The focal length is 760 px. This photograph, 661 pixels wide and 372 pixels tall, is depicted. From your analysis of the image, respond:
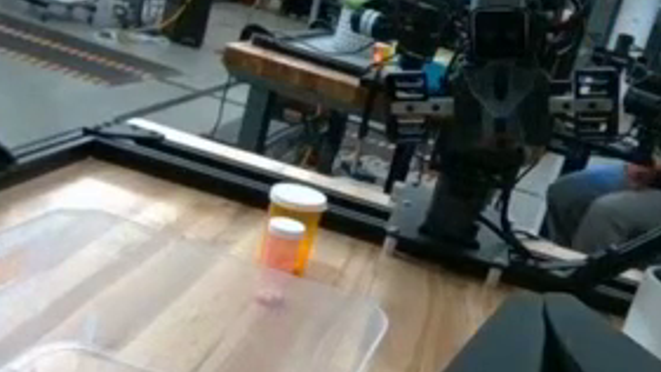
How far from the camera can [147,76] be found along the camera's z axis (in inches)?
192.34

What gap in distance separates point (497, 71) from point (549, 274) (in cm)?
22.8

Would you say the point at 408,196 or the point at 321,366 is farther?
the point at 408,196

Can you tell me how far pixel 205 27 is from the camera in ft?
17.952

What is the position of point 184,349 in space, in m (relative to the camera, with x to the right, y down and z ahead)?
(-0.087, 0.101, 0.494)

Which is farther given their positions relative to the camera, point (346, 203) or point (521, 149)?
point (346, 203)

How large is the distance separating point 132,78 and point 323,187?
4.175 m

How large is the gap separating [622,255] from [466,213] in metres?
0.161

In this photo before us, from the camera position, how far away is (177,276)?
0.593 metres

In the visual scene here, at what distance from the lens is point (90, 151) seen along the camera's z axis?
796mm

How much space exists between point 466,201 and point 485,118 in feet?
0.411

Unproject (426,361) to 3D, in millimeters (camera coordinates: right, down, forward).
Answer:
(70, 126, 544)

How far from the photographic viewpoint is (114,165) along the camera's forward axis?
79.5 centimetres

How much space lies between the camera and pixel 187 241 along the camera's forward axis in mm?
652

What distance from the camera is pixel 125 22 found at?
225.21 inches

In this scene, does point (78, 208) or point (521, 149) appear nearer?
point (521, 149)

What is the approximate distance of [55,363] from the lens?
45.4 cm
